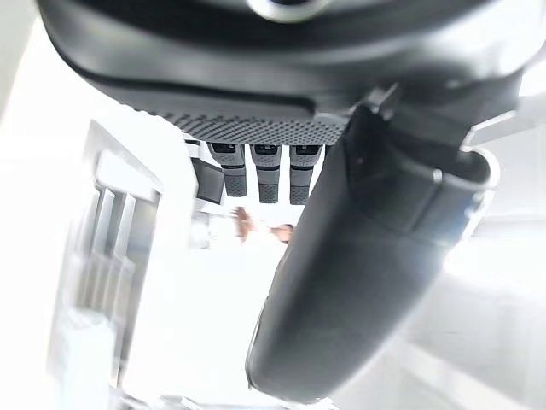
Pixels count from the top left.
Operator: Distance from camera to the point at (450, 251): does it exceed 0.1 m?
Robot: no
Operator: How far back from the lens is the point at (274, 319)?
Robot: 0.061 m
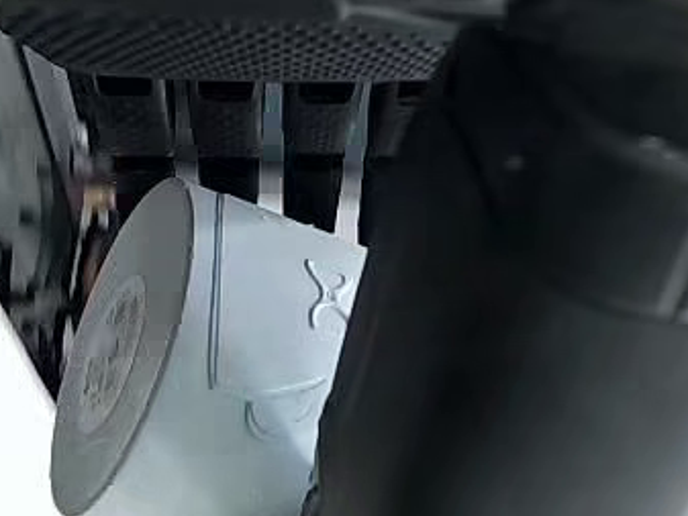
Operator: Distance from camera to the point at (201, 386): does it exceed 0.2 m?
Robot: no
Operator: How far back from the lens is the point at (154, 29)?
Robot: 0.075 m
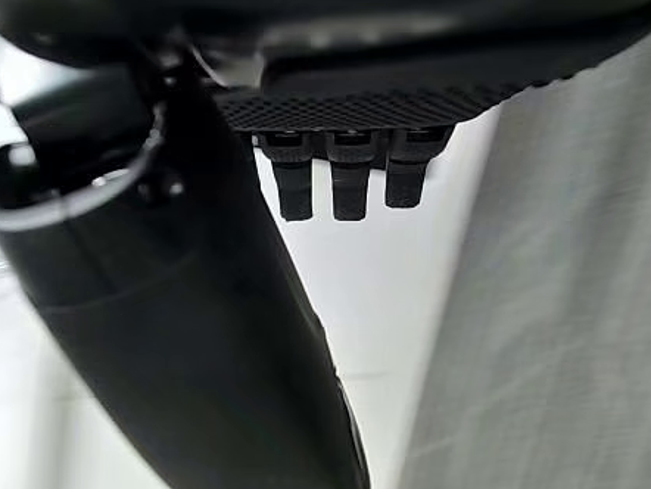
Operator: Distance from camera to the point at (330, 436): does it exceed 0.1 m?
Robot: no
Operator: How far back from the lens is the point at (628, 485)?
Robot: 0.634 m
